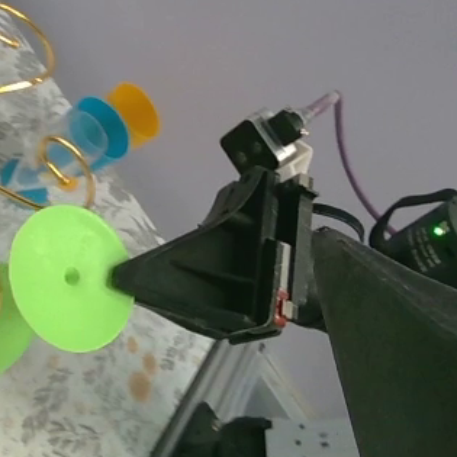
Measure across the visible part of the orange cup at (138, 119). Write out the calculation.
Actual span ≈ 8.3 cm
Edge pixels: (122, 83), (148, 140)
Span in the image = √((148 − 122)² + (140 − 83)²) = 63 px
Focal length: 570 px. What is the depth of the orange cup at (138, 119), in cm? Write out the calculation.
Distance = focal length × actual span / span in the image = 570 × 8.3 / 63 = 75.1 cm
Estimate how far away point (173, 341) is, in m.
0.841
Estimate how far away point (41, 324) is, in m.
0.262
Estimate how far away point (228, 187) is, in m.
0.375
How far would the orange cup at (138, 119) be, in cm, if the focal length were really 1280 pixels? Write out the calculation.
Distance = focal length × actual span / span in the image = 1280 × 8.3 / 63 = 168.6 cm
